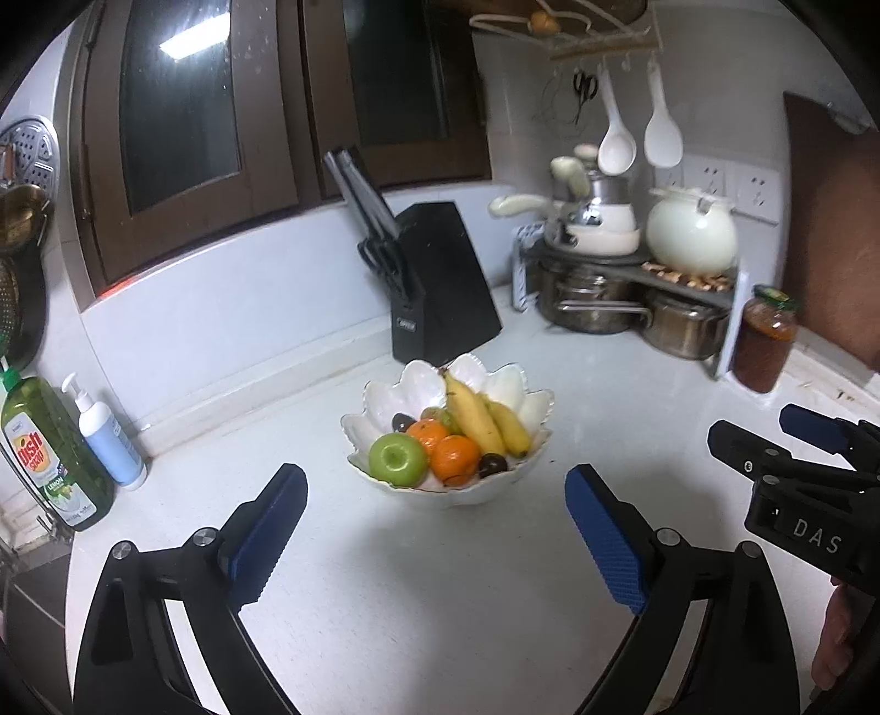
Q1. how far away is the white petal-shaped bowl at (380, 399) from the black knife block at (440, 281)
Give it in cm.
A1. Somewhere around 17.9 cm.

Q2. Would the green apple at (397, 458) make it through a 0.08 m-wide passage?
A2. Yes

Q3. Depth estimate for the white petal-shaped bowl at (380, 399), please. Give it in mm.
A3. It's about 358 mm away.

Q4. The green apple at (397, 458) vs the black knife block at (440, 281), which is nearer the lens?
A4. It looks like the green apple is nearer.

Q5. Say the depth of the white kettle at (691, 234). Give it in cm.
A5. I'd say 34.3 cm.

